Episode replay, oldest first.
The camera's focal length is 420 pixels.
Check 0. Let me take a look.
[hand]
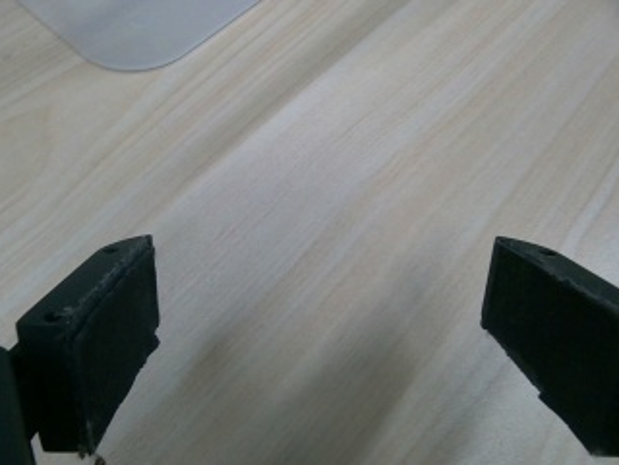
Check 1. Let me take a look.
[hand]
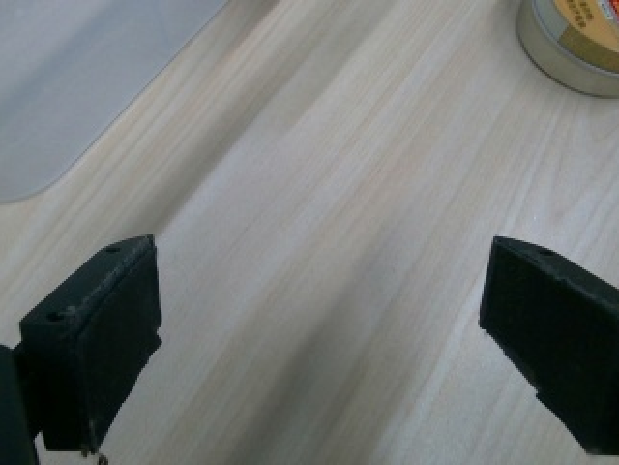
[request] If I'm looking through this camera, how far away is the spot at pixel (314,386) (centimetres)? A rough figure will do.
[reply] 14 cm
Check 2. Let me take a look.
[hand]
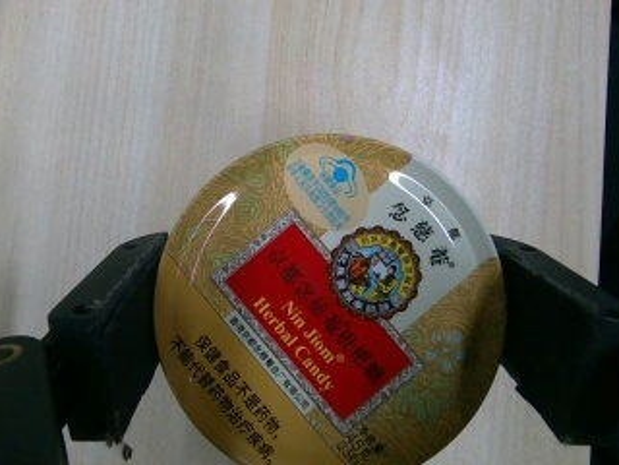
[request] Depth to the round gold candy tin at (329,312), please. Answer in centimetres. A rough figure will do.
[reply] 7 cm
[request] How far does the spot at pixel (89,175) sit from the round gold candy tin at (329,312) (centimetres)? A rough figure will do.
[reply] 9 cm
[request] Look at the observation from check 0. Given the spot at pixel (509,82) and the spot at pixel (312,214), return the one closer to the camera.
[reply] The spot at pixel (312,214)
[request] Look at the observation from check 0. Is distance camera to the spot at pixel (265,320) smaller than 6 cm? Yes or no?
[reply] No
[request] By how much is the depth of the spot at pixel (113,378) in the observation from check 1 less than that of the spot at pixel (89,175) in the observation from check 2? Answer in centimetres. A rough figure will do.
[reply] 5 cm
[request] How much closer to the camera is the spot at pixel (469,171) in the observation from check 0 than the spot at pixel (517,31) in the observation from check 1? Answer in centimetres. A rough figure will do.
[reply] 4 cm
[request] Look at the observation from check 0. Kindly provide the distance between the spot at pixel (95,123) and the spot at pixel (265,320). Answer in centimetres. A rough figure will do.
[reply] 10 cm
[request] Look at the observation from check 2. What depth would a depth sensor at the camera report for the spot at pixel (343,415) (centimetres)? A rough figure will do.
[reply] 8 cm
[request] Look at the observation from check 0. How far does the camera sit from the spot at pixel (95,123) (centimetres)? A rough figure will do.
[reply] 15 cm
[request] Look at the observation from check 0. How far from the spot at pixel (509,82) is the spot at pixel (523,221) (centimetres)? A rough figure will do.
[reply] 6 cm
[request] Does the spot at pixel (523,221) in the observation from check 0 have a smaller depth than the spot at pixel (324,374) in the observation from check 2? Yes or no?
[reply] No
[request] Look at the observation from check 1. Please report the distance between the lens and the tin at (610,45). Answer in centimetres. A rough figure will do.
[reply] 16 cm
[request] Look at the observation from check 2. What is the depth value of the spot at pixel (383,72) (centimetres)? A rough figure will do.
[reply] 13 cm
